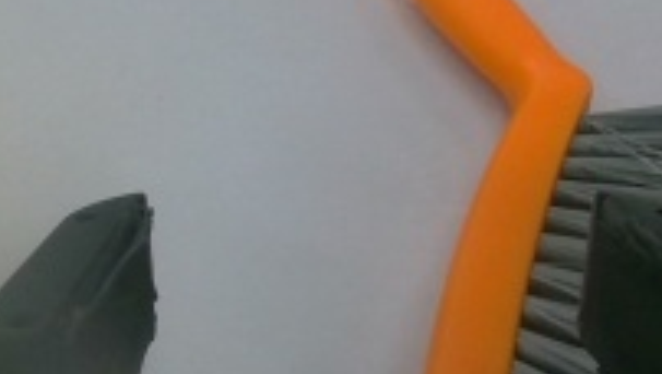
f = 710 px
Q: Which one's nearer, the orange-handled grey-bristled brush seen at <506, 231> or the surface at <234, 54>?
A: the orange-handled grey-bristled brush seen at <506, 231>
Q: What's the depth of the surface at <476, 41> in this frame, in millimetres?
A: 211 mm
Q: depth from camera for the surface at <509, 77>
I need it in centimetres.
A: 20.1 cm
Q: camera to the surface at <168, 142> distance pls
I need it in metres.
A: 0.206 m
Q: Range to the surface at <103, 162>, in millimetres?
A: 203 mm
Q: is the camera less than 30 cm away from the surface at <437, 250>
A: yes
